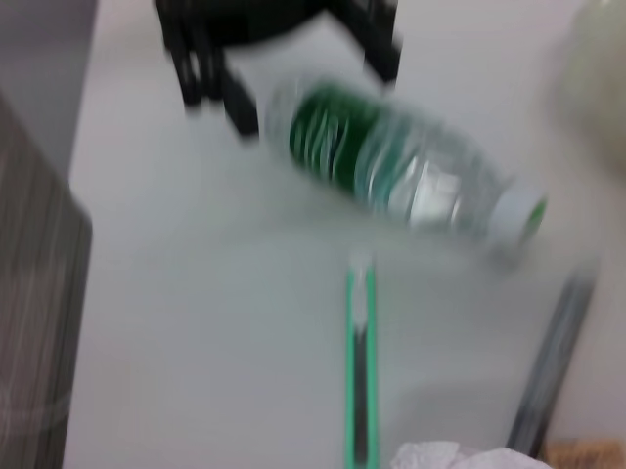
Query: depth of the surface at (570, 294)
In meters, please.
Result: 0.309 meters
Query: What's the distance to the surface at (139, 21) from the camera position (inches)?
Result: 24.1 inches
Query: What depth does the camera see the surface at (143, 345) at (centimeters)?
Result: 34.3 centimeters
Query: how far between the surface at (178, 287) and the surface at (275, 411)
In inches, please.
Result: 4.3 inches
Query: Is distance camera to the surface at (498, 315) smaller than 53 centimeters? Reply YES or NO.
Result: YES
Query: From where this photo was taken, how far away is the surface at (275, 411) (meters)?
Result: 0.300 meters
